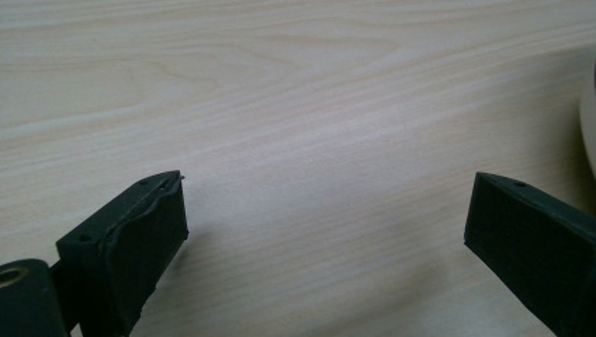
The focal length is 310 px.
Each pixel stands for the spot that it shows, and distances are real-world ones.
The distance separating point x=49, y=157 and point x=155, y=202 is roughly 2.9 inches.
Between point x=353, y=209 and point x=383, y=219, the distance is 0.4 inches.
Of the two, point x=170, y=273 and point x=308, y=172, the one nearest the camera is point x=170, y=273.
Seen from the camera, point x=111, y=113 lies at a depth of 4.9 inches.
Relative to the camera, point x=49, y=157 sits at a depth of 4.5 inches.
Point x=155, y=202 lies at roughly 2.9 inches from the camera.
